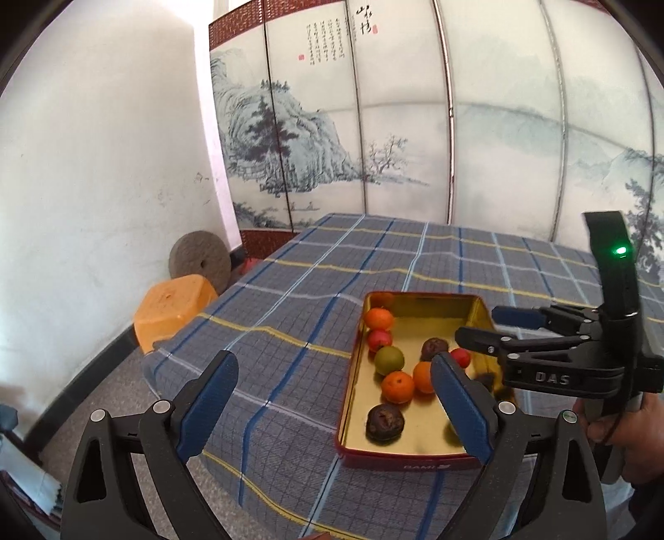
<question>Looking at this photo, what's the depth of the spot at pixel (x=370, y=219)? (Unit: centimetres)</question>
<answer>76.5 centimetres, roughly.</answer>
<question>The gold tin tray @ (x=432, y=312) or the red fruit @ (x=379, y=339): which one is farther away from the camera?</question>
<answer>It's the gold tin tray.</answer>
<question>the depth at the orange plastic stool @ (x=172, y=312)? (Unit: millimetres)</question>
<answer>Approximately 705 millimetres.</answer>
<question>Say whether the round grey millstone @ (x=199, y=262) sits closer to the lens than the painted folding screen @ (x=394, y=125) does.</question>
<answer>no</answer>
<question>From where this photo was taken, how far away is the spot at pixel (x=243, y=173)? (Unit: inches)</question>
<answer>58.9 inches from the camera.</answer>
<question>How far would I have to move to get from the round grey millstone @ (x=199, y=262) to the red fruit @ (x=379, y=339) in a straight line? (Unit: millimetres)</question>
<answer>My estimate is 1511 millimetres.</answer>
